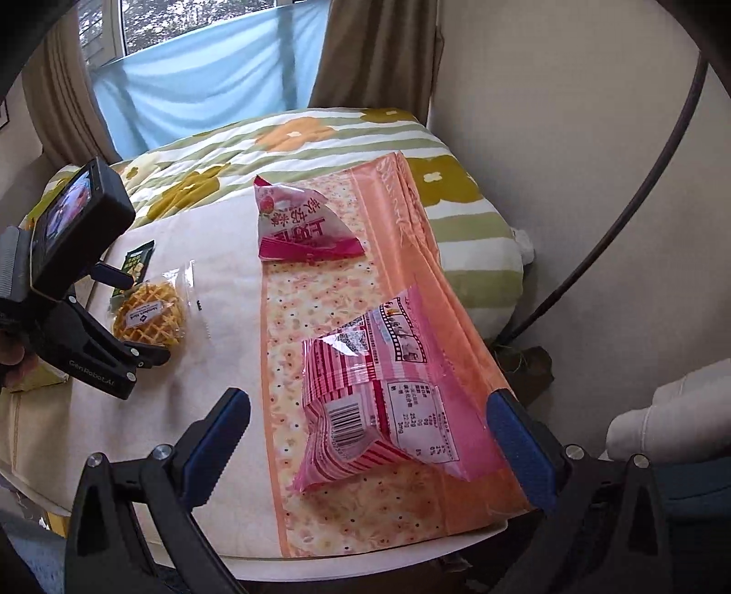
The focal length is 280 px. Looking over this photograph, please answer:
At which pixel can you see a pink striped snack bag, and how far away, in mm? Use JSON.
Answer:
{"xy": [389, 398], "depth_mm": 120}

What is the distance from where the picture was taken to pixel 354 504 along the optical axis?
15.2cm

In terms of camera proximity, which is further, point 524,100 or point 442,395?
point 524,100

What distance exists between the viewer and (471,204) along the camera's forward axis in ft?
1.88

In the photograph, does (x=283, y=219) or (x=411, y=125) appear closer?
(x=283, y=219)

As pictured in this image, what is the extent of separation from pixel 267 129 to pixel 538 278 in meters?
1.05

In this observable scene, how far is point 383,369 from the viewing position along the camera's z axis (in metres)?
0.13

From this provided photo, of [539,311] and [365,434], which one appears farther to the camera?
[539,311]

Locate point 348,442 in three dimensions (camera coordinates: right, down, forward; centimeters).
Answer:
(-0.8, 5.9, 11.9)

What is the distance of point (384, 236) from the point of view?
0.28m

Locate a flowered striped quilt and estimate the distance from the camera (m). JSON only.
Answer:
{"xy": [320, 137], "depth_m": 0.805}

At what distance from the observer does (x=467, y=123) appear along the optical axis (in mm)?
819

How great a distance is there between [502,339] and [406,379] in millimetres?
595

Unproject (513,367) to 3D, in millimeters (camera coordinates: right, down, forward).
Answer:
(382, 142, 652)

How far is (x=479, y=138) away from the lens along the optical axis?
779 millimetres

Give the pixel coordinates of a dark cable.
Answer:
[646,189]

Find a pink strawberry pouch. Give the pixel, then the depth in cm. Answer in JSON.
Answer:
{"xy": [302, 229], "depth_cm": 25.1}

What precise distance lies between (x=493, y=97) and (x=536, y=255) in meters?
0.54

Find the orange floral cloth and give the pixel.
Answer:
(411, 283)

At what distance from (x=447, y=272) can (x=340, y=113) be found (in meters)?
0.89

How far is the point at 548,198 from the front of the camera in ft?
1.89

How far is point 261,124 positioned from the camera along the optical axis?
86.3cm
